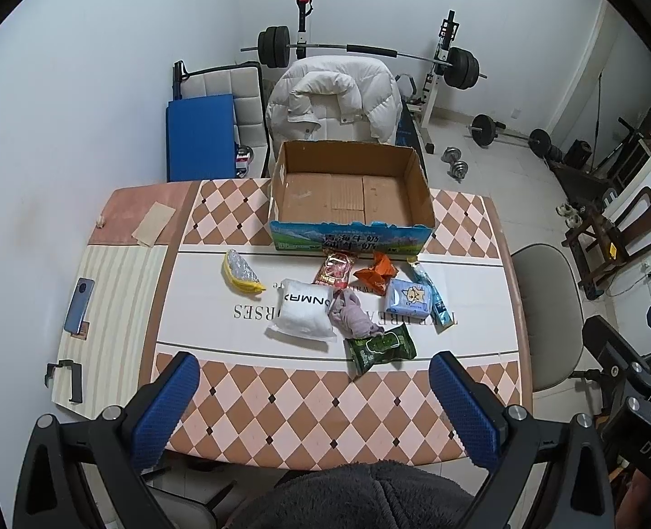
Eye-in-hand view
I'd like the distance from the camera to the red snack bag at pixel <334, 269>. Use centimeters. Roughly 48 cm.
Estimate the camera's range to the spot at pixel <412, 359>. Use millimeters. Roughly 431 mm.
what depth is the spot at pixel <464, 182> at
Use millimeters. Around 1725 mm.
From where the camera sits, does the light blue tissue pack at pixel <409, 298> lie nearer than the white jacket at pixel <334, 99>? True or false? true
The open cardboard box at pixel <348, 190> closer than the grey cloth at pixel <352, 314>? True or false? false
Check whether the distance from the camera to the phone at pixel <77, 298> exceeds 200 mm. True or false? true
